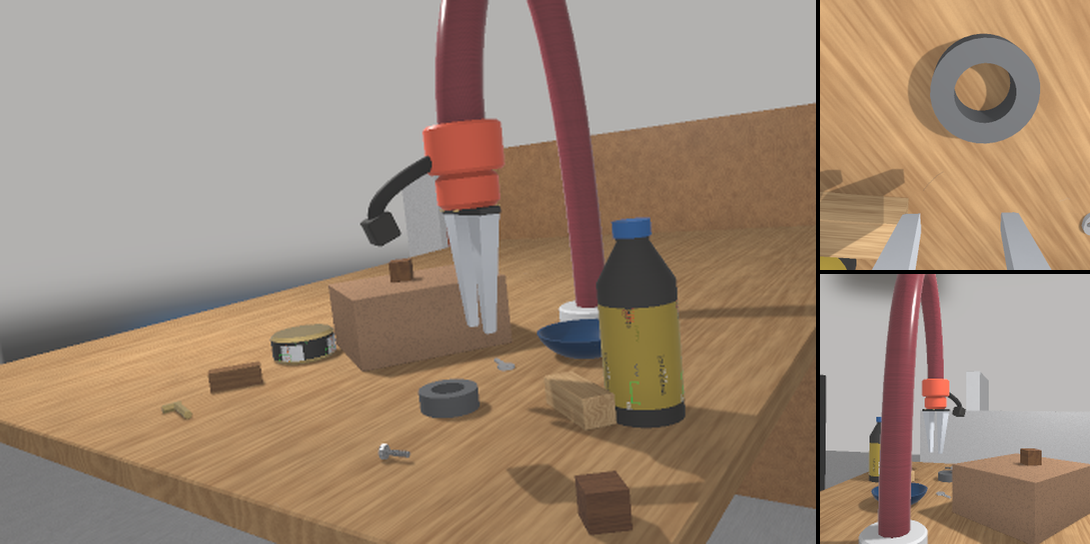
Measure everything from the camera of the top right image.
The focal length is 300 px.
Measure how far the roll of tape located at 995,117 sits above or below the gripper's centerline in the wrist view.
Looks like 2.0 centimeters up.
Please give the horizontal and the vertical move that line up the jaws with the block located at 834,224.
The offset is 7.2 centimeters to the left and 4.1 centimeters down.
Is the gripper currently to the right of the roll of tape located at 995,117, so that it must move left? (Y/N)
N
